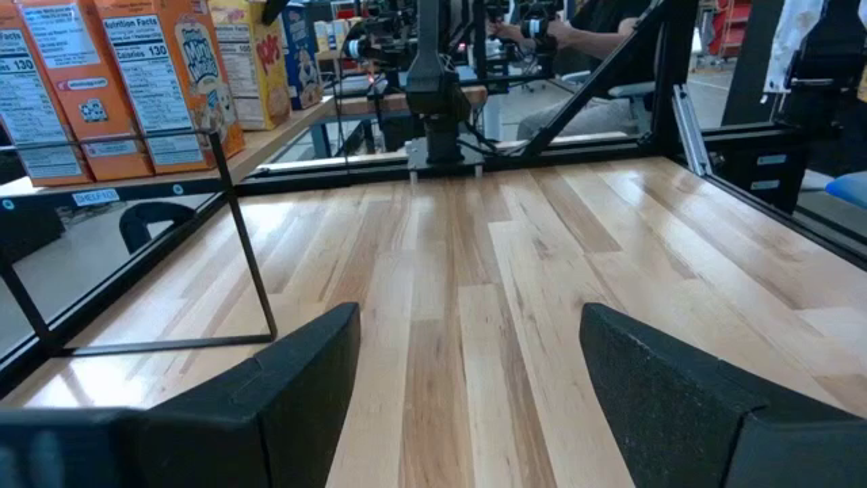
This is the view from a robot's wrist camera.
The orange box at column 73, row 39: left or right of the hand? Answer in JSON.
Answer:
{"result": "left"}
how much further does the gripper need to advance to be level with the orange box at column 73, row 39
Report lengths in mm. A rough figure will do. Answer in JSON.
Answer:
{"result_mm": 213}
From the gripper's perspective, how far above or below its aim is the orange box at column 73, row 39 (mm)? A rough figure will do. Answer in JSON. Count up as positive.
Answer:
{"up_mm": 86}
